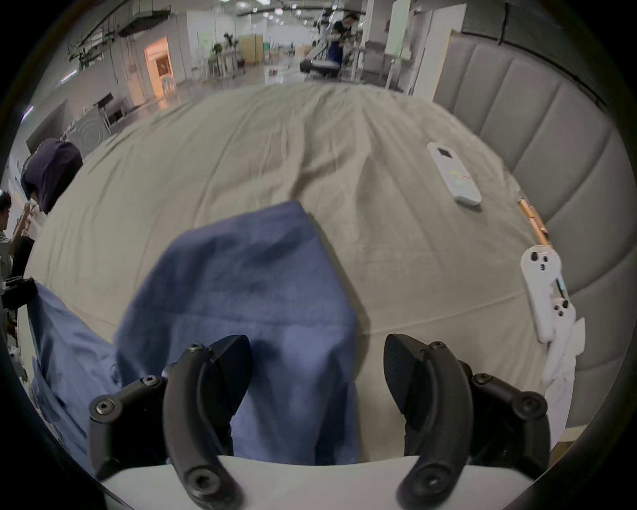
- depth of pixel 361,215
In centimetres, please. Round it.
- Around 17 cm.
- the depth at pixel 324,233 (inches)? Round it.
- Depth: 6 in.
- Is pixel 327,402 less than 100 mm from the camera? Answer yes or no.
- no
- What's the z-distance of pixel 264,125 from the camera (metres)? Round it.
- Looks like 0.26 m.
